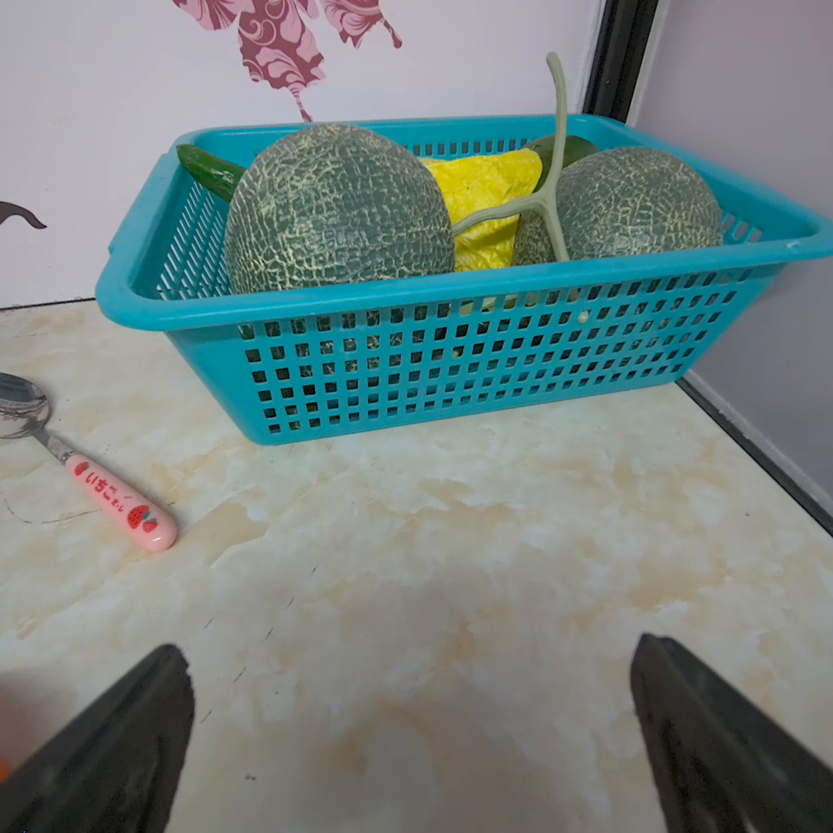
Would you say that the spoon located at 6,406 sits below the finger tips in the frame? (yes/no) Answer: No
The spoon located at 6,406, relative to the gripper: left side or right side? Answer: Left
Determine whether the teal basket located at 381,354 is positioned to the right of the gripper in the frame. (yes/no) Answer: No
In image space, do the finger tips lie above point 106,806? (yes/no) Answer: Yes
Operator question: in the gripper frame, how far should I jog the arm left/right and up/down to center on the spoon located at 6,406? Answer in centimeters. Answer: Left by 24.0 cm, then down by 3.6 cm
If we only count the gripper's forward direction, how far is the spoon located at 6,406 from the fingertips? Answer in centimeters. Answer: 17.7 cm
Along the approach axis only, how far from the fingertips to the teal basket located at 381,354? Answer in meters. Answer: 0.144 m
